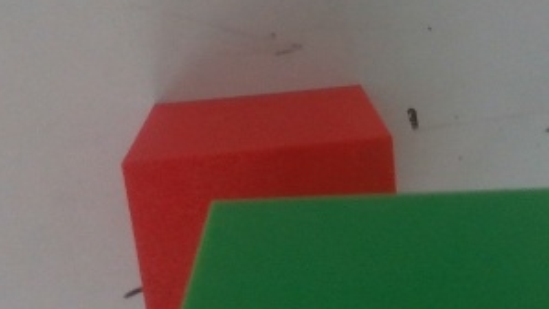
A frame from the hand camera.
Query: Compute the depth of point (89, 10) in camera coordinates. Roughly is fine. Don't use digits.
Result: Eighteen centimetres.
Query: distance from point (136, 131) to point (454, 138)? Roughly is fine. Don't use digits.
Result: Seven centimetres.
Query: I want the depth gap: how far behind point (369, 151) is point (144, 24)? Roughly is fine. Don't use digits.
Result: Four centimetres.
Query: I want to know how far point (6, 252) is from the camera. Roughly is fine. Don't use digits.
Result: Twenty centimetres.
